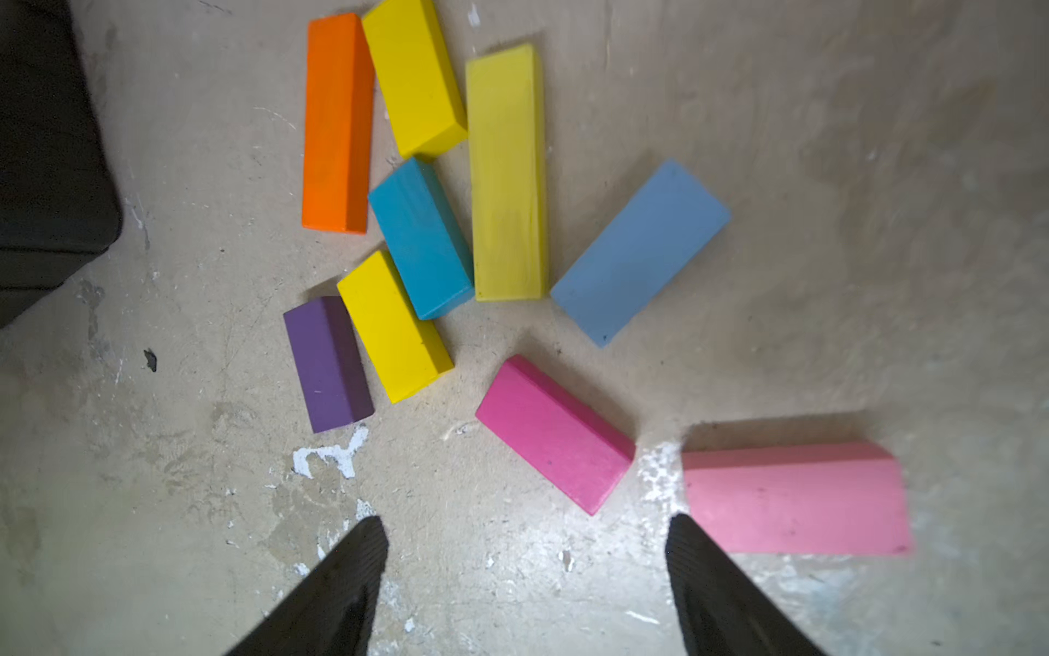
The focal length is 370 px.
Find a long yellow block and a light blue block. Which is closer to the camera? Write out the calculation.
Long yellow block: at (410, 356), depth ≈ 16.5 cm
Light blue block: at (672, 217), depth ≈ 12.6 cm
Comparison: 12.6 < 16.5
Closer: light blue block
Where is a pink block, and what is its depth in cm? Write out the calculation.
Pixel: (537, 417)
Edges: (492, 384), (617, 482)
Apparent size = sqrt((617 - 492)^2 + (482 - 384)^2) = 159 px
True size ≈ 5.9 cm
Depth = focal length * true size / apparent size = 370 * 5.9 / 159 = 13.7 cm
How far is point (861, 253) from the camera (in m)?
0.121
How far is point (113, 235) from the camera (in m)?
0.252
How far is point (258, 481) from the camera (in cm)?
22.8
